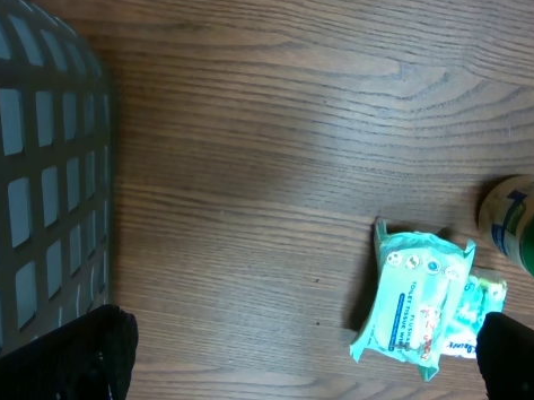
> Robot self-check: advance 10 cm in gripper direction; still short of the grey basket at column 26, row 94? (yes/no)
no
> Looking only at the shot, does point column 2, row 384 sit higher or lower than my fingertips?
lower
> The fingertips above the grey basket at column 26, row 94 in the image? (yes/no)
no
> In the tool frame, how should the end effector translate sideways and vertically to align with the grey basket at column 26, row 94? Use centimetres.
left 10.5 cm, then up 4.6 cm
